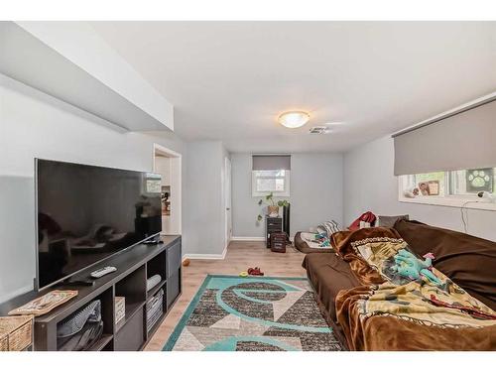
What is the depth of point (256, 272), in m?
3.320
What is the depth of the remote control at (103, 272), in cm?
148.9
